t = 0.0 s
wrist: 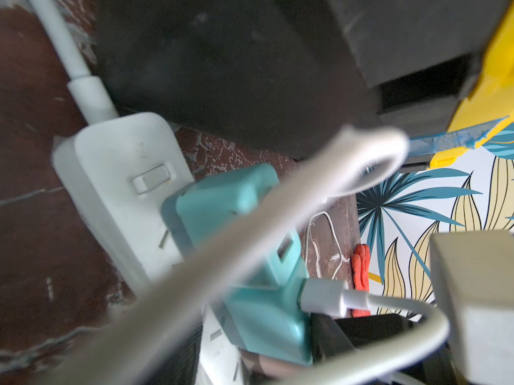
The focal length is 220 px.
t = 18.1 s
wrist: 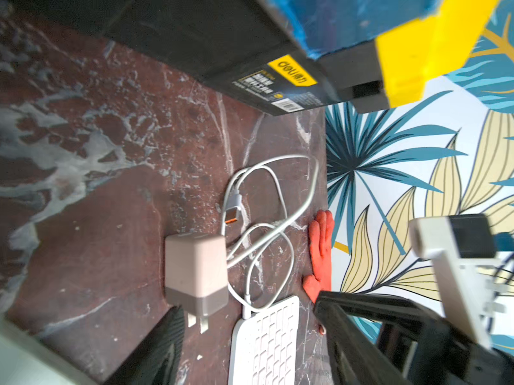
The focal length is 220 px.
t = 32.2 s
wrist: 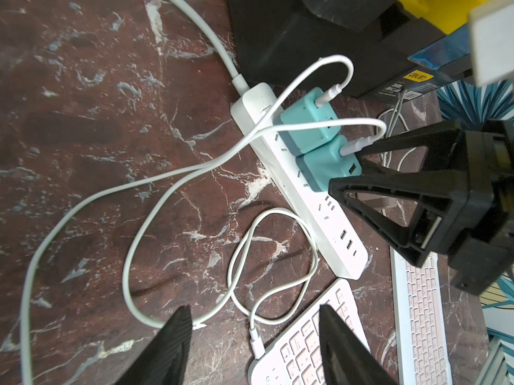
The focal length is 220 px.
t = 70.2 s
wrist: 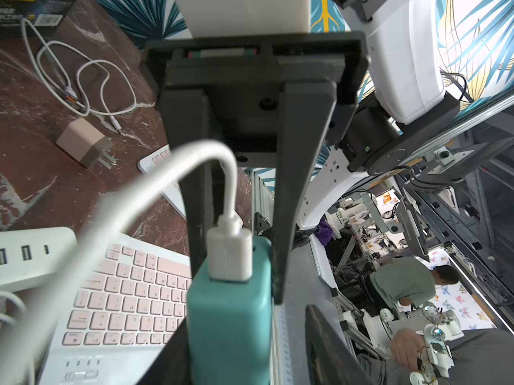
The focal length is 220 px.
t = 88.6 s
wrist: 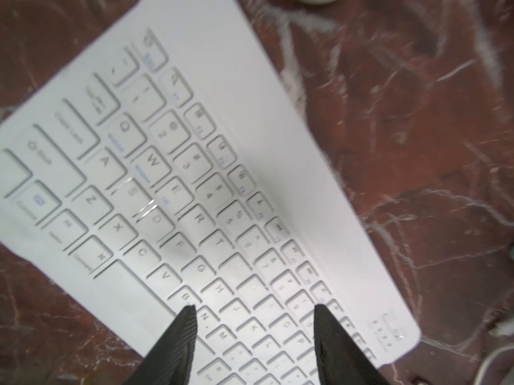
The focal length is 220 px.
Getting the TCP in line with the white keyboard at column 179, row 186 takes 37 mm to the left and 41 mm up.
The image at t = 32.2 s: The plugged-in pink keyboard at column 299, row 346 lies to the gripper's right.
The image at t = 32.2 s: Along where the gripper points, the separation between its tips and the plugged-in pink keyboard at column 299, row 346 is 64 mm.
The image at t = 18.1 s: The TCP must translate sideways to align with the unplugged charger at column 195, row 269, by 36 mm to the left.
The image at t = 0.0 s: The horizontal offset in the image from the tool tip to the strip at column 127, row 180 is 48 mm to the left.
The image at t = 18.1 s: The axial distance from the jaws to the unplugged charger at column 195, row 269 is 36 mm.
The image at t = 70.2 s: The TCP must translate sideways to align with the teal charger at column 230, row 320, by 7 mm to the left.
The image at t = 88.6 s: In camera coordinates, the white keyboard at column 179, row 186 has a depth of 108 mm.
